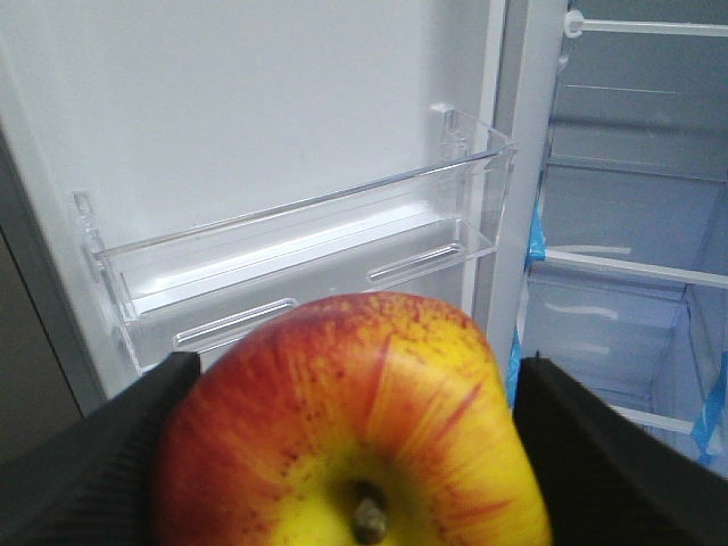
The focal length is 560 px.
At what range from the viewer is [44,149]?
0.28 m

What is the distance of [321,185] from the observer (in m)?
0.41

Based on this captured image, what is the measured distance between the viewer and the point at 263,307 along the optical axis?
35.9cm

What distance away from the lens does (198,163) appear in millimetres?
354

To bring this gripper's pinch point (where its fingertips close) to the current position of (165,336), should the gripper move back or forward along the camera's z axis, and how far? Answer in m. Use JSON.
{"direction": "forward", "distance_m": 0.217}

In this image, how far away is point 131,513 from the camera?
8.6 cm

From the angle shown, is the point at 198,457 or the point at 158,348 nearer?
the point at 198,457

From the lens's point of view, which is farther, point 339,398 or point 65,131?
point 65,131

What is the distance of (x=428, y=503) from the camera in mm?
85

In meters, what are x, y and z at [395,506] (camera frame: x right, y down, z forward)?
(0.005, 0.039, 0.088)

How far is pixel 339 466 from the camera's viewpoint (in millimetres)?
87

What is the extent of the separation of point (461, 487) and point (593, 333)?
3.808 ft

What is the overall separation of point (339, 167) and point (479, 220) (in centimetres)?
11.0

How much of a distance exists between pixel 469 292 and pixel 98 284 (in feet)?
0.99

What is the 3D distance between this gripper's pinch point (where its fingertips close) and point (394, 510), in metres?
0.03

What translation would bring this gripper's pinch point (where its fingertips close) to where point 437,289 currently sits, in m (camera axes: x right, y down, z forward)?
(0.063, 0.004, 0.375)

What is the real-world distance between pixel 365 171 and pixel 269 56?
0.11 meters

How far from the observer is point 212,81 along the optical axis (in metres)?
0.34

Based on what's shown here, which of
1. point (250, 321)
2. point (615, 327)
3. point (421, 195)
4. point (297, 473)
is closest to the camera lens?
point (297, 473)

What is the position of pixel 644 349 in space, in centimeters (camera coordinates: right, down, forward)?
(54.7, 19.5, 112.6)

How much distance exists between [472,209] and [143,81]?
0.784 ft

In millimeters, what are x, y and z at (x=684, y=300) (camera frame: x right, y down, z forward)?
(571, 90, 1028)

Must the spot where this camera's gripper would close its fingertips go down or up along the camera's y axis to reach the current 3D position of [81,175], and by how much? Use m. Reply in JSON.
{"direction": "up", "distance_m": 0.071}

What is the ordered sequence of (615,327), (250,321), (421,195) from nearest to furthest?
(250,321) → (421,195) → (615,327)

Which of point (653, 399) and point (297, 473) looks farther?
point (653, 399)

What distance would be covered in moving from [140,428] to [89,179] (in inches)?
10.37

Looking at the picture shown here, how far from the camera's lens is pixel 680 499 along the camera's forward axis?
0.230ft
